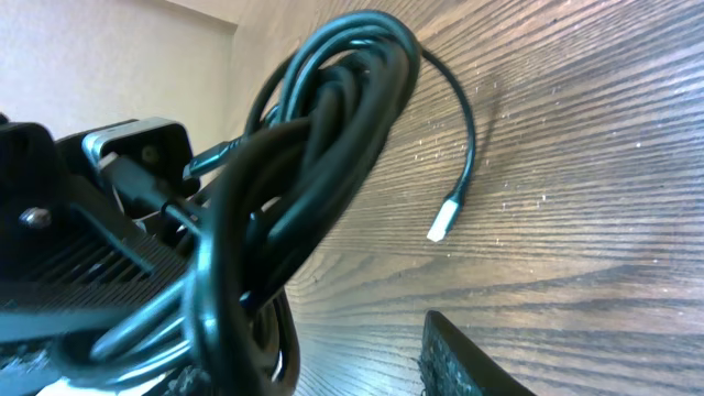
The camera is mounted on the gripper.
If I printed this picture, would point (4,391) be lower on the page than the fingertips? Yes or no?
yes
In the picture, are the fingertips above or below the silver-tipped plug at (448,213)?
below
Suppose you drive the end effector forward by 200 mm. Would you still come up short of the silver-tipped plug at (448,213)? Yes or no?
no
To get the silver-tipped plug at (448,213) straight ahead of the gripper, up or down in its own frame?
down
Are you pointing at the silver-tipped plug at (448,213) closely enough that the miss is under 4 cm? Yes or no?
no
